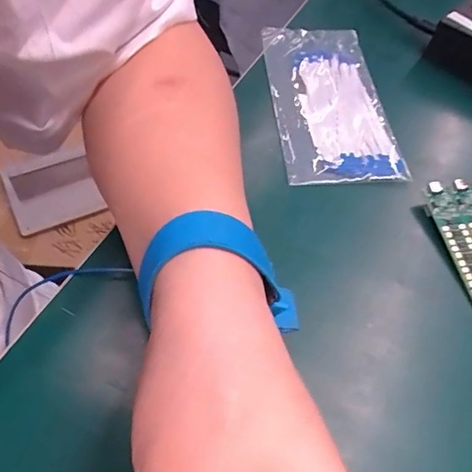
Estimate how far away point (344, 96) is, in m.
0.336
